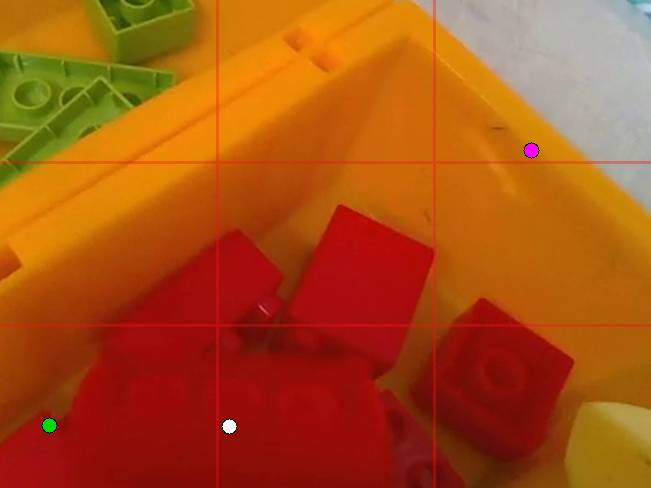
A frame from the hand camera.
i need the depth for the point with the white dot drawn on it ~16.1 cm
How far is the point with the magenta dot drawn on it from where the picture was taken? ~16.5 cm
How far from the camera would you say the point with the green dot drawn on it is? ~15.5 cm
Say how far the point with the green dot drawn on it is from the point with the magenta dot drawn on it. ~13.4 cm
